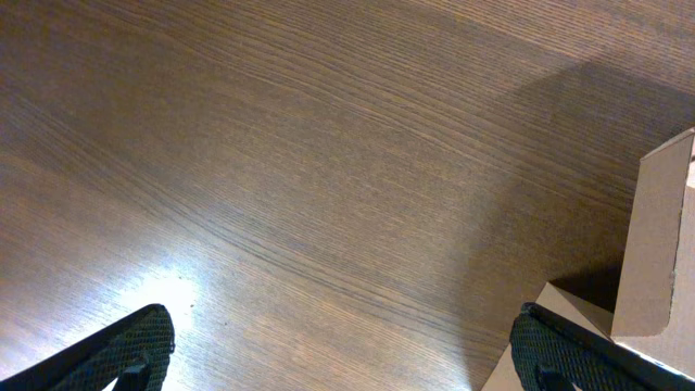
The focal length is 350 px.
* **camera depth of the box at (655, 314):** 0.186 m.
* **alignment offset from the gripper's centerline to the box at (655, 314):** Right by 0.164 m, down by 0.066 m.
